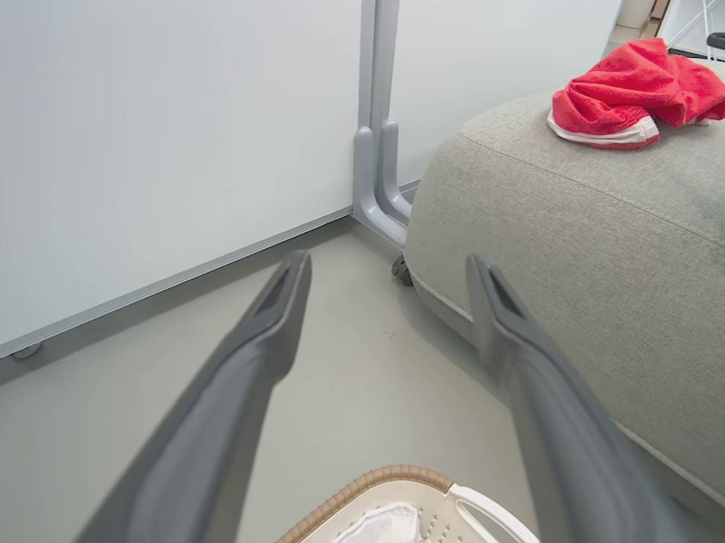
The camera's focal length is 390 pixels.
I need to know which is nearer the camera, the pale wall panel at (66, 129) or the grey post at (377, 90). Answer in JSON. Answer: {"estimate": "pale wall panel"}
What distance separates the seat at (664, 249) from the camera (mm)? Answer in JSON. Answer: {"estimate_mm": 329}
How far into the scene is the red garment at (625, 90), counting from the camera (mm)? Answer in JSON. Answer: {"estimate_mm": 380}
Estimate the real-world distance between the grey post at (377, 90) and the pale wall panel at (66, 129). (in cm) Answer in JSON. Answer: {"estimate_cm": 46}
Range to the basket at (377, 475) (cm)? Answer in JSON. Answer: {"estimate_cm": 31}
